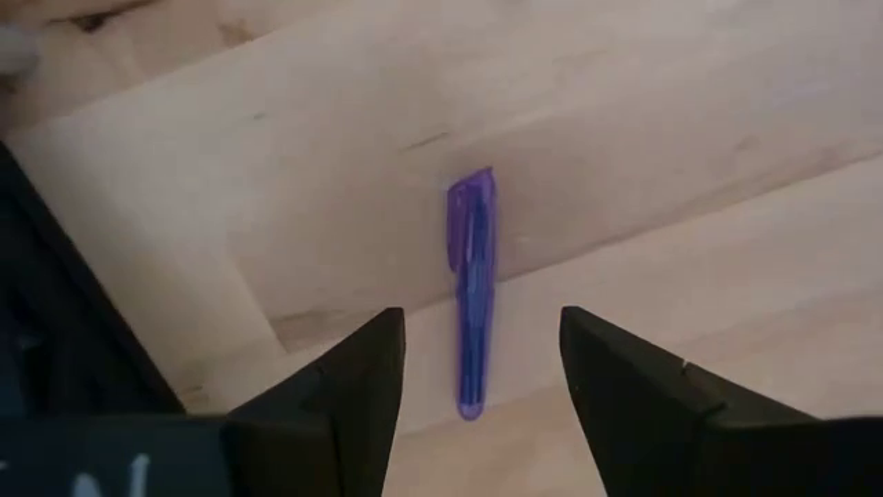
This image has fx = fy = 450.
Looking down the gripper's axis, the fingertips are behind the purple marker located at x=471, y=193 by 3.5 centimeters.
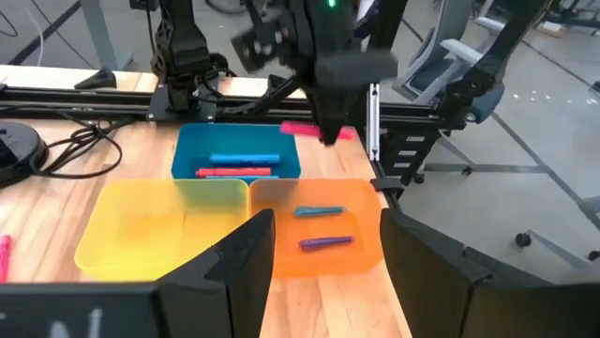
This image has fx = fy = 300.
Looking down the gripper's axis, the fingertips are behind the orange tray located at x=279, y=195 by 32.3 centimeters.
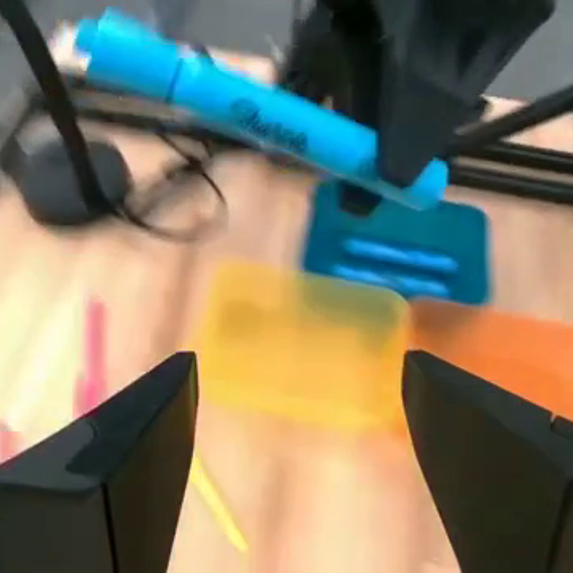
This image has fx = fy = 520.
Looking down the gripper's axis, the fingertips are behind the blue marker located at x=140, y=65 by 5.9 centimeters.
